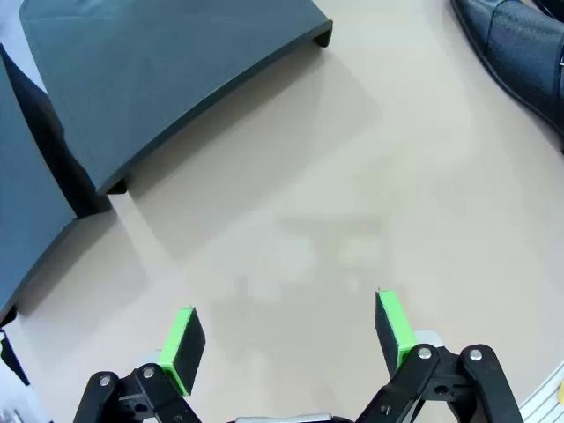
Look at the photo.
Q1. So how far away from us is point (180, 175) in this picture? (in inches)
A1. Its depth is about 11 in.

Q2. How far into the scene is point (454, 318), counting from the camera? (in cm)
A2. Roughly 22 cm from the viewpoint.

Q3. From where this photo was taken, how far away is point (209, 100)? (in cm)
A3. The depth is 21 cm.

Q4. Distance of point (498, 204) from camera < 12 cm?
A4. No.

